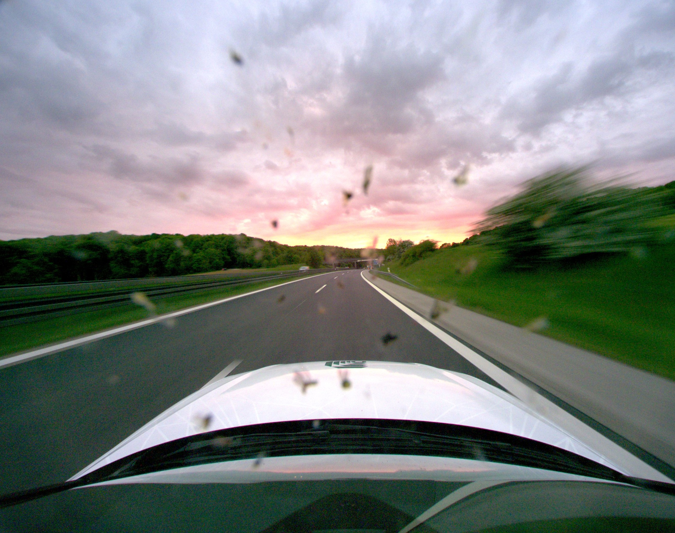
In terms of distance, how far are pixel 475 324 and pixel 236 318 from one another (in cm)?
668

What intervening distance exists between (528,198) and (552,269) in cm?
337

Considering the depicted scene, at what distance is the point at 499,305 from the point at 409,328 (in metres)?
3.74

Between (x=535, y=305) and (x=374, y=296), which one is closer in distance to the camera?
(x=535, y=305)

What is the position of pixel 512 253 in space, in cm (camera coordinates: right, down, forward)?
(964, -63, 1433)

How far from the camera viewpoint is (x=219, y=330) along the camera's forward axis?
614 cm

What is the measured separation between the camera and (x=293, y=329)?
6.13 m

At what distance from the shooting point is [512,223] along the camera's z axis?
12682 mm

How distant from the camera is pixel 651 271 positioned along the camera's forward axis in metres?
7.55

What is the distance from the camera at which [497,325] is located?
614cm

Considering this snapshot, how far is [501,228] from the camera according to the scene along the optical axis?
41.2 feet

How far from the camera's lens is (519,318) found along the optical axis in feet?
21.2

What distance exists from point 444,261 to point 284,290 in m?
18.7

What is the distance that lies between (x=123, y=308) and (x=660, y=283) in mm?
15582

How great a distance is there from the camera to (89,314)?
7.32 m

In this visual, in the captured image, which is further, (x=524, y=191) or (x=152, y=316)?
(x=524, y=191)

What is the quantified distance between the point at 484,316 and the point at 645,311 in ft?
11.3

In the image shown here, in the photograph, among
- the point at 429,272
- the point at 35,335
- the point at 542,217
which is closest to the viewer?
the point at 35,335

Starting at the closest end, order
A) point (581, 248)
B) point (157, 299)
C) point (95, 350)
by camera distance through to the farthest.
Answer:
1. point (95, 350)
2. point (157, 299)
3. point (581, 248)

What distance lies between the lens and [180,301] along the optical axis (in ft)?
34.1

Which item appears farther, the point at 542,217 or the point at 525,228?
the point at 525,228

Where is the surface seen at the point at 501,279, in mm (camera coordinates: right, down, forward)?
(8285, 728, 13136)

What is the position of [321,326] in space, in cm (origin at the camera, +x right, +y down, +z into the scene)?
(-53, 155, 642)
